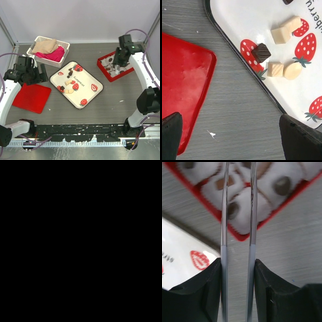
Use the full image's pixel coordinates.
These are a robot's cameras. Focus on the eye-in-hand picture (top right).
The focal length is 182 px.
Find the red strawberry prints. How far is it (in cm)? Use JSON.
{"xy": [305, 46], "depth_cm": 34.7}
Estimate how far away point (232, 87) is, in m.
0.334
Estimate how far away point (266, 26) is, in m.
0.314
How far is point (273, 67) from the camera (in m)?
0.325
